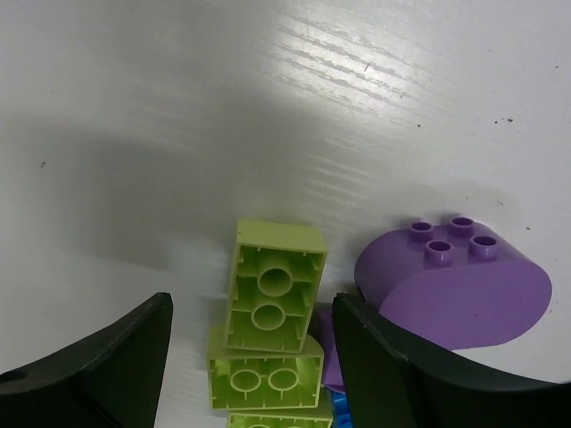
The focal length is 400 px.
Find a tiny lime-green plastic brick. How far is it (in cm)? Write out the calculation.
Pixel: (247, 380)
Opposite edges: (209, 367), (321, 371)
Apparent size = √((321 − 209)² + (371 − 367)²) = 112 px
Actual size ≈ 4.6 cm
Depth = focal length × actual size / apparent size = 400 × 4.6 / 112 = 16.4 cm
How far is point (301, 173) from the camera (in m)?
0.14
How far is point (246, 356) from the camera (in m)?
0.15
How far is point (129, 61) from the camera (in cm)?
12.4
